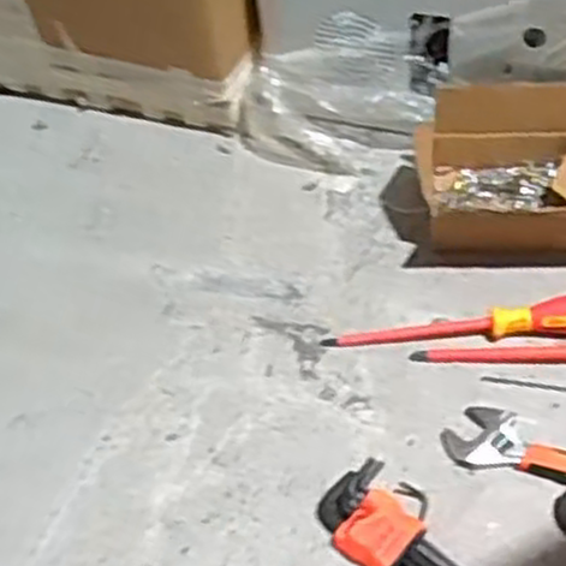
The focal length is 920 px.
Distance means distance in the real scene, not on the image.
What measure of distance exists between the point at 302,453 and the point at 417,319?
0.166 m

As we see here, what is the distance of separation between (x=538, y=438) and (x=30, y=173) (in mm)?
571

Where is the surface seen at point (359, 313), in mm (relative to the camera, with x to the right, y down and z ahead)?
(69, 27, 824)

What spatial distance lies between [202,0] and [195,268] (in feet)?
0.801

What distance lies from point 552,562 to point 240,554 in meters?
0.232

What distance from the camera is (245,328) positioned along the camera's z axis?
81.9 cm

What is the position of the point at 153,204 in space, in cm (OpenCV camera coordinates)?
(-12.8, -7.7, 92.0)

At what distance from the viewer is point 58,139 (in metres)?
0.983

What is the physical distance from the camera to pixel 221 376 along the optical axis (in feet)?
2.598

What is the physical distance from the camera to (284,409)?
76.7 cm

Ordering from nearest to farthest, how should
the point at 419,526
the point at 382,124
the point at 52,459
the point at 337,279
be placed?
the point at 419,526, the point at 52,459, the point at 337,279, the point at 382,124

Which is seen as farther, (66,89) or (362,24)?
(66,89)

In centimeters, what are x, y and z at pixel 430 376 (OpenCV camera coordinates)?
(12.6, 8.0, 77.2)

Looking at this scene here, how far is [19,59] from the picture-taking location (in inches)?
38.79

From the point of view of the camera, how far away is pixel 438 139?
2.923ft

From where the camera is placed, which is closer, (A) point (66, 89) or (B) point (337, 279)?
(B) point (337, 279)

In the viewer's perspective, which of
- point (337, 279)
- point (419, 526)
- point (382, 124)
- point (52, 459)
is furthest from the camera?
point (382, 124)

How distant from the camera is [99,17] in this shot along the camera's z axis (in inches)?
35.42

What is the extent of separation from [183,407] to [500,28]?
43.7 centimetres

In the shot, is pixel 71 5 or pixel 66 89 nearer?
pixel 71 5

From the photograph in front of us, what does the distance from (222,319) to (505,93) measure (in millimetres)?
332

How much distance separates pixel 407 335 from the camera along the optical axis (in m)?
0.796

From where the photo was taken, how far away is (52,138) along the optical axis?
0.985 metres
